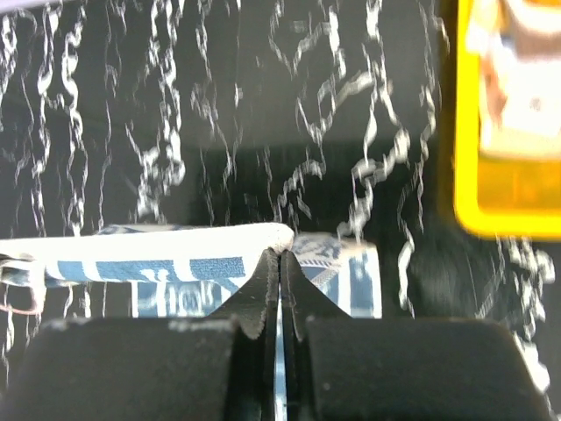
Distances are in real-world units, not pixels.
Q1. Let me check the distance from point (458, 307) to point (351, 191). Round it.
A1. Best guess: 13 cm.

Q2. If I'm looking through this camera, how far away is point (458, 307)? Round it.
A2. Roughly 27 cm from the viewpoint.

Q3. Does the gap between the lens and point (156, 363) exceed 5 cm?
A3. nope

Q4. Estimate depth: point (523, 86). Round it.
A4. It's 20 cm away.

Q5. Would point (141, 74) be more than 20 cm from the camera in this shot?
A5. yep

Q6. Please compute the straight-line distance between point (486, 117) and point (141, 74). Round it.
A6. roughly 33 cm

